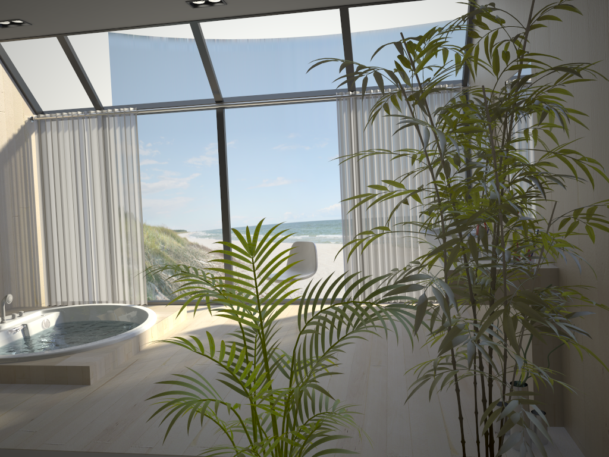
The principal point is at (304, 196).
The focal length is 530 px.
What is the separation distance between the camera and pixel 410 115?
505 cm

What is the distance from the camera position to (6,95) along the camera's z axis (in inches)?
209

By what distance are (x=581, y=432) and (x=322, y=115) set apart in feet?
45.1

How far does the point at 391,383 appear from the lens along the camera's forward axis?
10.5 ft

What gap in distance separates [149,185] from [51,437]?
12.6 m

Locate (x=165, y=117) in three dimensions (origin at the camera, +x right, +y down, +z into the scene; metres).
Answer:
(-3.96, -2.25, 14.96)

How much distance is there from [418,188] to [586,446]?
1.49 m

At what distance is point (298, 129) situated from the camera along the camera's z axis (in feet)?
51.4

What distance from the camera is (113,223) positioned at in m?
5.61

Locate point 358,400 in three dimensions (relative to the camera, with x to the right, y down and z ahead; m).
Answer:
(0.31, 1.15, 2.97)

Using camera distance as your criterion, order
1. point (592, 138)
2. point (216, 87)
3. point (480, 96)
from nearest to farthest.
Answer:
point (480, 96), point (592, 138), point (216, 87)

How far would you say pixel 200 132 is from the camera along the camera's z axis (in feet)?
50.3

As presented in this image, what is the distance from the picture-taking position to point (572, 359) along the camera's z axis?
239 cm

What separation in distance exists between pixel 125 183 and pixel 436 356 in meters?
3.59

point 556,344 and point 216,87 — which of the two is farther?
point 216,87

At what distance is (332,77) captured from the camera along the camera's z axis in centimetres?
1550

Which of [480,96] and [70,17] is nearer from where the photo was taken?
[480,96]

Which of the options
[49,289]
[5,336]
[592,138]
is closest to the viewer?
[592,138]

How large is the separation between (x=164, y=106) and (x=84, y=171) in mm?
1114

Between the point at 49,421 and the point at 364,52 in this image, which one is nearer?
the point at 49,421

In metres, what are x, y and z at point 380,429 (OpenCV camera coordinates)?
(0.38, 1.15, 2.62)

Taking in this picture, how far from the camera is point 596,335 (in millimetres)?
2085

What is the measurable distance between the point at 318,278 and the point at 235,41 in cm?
743
